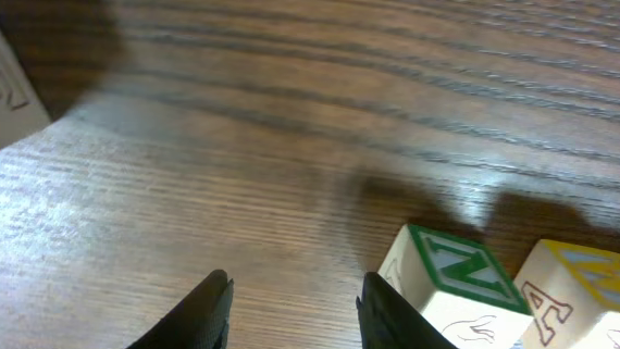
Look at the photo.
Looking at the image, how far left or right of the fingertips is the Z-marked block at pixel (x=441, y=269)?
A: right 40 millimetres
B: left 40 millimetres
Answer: A
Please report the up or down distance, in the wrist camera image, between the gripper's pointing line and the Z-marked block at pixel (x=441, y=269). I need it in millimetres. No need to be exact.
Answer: Up 4 millimetres
